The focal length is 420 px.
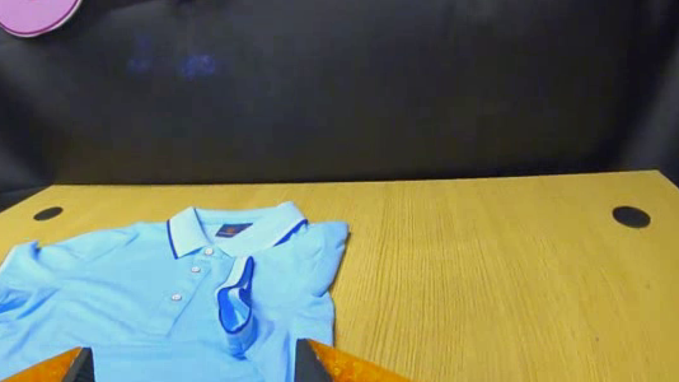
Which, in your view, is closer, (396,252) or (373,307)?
(373,307)

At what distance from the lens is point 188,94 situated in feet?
1.828

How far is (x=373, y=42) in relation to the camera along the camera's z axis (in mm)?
510

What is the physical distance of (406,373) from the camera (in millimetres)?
258

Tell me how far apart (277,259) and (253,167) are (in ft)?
0.833

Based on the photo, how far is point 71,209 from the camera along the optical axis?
1.797 ft

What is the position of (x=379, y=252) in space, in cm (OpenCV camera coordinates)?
(4.3, 6.9, 41.0)

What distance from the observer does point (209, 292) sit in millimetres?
351

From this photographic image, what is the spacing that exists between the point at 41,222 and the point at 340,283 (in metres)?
0.477

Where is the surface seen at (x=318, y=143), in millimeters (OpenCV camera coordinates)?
(-29, -77, 584)

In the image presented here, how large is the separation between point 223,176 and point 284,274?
1.008 feet

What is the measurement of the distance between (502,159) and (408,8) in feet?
0.873

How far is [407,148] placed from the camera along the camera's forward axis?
573mm

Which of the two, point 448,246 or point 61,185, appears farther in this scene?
point 61,185

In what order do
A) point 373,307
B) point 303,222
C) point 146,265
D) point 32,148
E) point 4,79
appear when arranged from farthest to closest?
point 32,148, point 4,79, point 303,222, point 146,265, point 373,307

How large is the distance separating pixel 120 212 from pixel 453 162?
496 millimetres

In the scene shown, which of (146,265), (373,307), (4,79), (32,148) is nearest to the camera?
(373,307)

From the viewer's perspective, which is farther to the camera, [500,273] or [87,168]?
[87,168]

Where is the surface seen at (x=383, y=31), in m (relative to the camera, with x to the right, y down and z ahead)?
(0.072, -0.231, 0.501)

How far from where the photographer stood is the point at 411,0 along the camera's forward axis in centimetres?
47.8

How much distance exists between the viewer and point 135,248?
0.431m

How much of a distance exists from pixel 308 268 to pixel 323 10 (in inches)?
14.49

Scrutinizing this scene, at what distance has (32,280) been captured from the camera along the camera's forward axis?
1.150 ft
